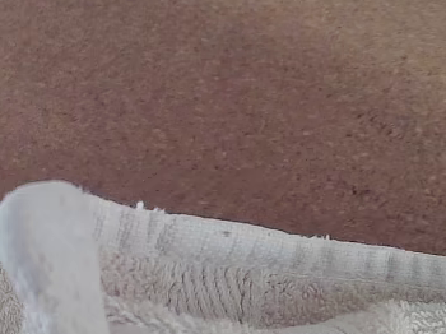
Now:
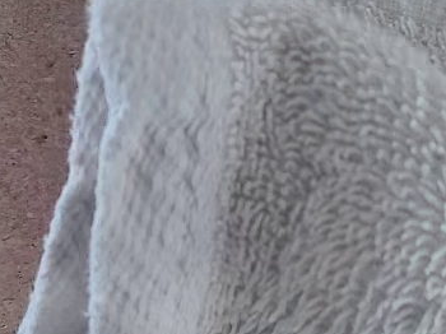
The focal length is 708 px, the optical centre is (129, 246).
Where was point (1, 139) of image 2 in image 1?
out of view
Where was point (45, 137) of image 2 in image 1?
out of view
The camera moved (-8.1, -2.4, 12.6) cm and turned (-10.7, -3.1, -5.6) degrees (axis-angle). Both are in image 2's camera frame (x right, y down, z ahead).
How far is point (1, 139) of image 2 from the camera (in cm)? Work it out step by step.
In image 1: out of view, so can't triangulate
Estimated depth ~ 16.5 cm
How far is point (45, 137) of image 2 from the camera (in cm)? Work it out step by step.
In image 1: out of view, so can't triangulate
Estimated depth ~ 16.1 cm
